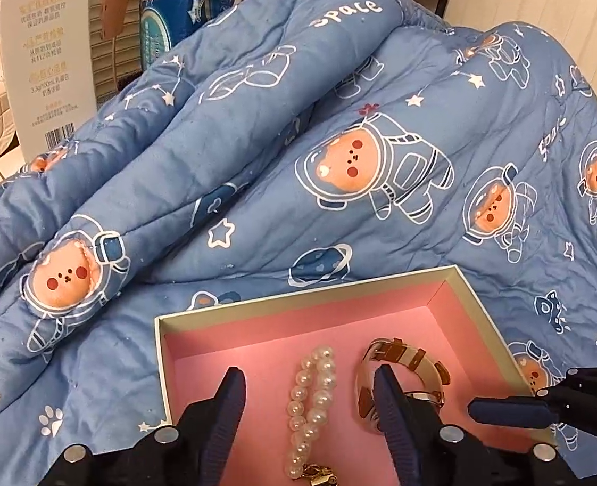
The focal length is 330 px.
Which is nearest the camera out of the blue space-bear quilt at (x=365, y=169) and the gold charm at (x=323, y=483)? gold charm
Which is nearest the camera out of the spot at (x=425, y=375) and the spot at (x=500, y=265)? spot at (x=425, y=375)
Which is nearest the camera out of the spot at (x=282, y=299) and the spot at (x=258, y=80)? spot at (x=282, y=299)
